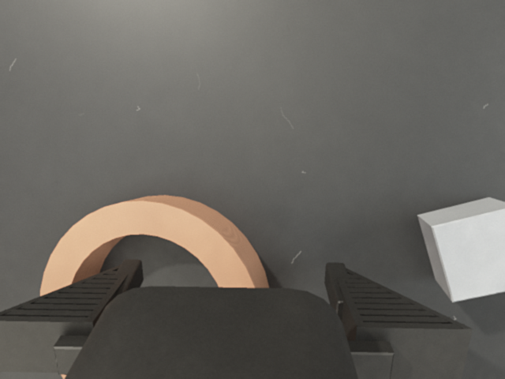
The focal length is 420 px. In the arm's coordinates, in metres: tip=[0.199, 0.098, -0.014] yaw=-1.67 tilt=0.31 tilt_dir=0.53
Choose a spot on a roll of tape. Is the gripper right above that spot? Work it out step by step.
Roll of tape: pixel (162, 221)
Going straight down, the gripper lands at: (244, 259)
Error right in the picture ~ -0.031 m
Error up in the picture ~ 0.020 m
Picture right, in the arm's axes = (cos(yaw), sin(yaw)) = (cos(-1.67), sin(-1.67)) = (-0.099, -0.995)
Picture up, in the arm's axes = (-sin(yaw), cos(yaw)) = (0.995, -0.099)
Move = error right * picture right + error up * picture up = -0.031 * (-0.099, -0.995) + 0.020 * (0.995, -0.099) = (0.023, 0.029) m
Target = tip + move = (0.199, 0.098) + (0.023, 0.029) = (0.222, 0.127) m
Distance to move = sqrt(0.023**2 + 0.029**2) = 0.037 m
Lined up (within 0.02 m)? 0.037 >= 0.02, so no
